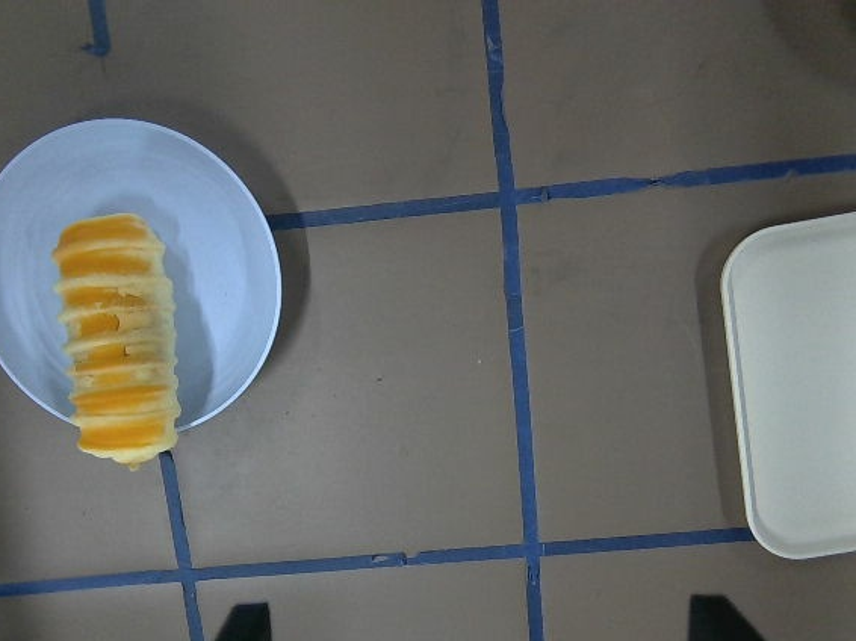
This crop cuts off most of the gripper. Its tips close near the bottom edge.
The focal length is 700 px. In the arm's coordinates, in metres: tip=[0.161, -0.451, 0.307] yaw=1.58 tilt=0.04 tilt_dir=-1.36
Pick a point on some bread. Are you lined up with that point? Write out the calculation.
Bread: pixel (112, 287)
Where the gripper would land: (459, 394)
Offset right in the image: about -0.207 m
Offset up in the image: about 0.076 m
Image right, in the arm's axes = (cos(yaw), sin(yaw)) = (cos(1.58), sin(1.58)) = (-0.009, 1.000)
Image up, in the arm's axes = (-sin(yaw), cos(yaw)) = (-1.000, -0.009)
Move = offset right * image right + offset up * image up = -0.207 * (-0.009, 1.000) + 0.076 * (-1.000, -0.009) = (-0.074, -0.208) m
New position = tip + move = (0.161, -0.451) + (-0.074, -0.208) = (0.087, -0.659) m
Length of the move = sqrt((-0.074)^2 + (-0.208)^2) = 0.221 m
Lined up (within 0.02 m)? 0.221 >= 0.02, so no
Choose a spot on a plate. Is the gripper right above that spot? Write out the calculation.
Plate: pixel (811, 287)
Where the gripper would land: (459, 394)
Offset right in the image: about 0.224 m
Offset up in the image: about 0.065 m
Image right, in the arm's axes = (cos(yaw), sin(yaw)) = (cos(1.58), sin(1.58)) = (-0.009, 1.000)
Image up, in the arm's axes = (-sin(yaw), cos(yaw)) = (-1.000, -0.009)
Move = offset right * image right + offset up * image up = 0.224 * (-0.009, 1.000) + 0.065 * (-1.000, -0.009) = (-0.067, 0.223) m
New position = tip + move = (0.161, -0.451) + (-0.067, 0.223) = (0.094, -0.228) m
Length of the move = sqrt((-0.067)^2 + 0.223^2) = 0.233 m
Lined up (within 0.02 m)? 0.233 >= 0.02, so no
